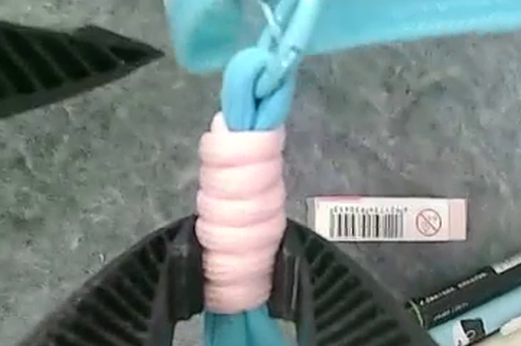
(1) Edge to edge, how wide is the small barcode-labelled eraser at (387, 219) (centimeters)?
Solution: Something like 1.6cm.
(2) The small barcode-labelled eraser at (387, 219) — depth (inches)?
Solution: About 9.6in from the camera.
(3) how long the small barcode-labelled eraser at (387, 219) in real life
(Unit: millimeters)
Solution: I'd guess 61mm.
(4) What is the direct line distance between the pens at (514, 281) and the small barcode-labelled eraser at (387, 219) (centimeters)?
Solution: approx 5.7cm
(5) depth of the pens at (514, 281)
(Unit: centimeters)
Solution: About 25.3cm.
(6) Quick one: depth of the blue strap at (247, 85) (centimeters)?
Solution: Roughly 11.8cm from the viewpoint.
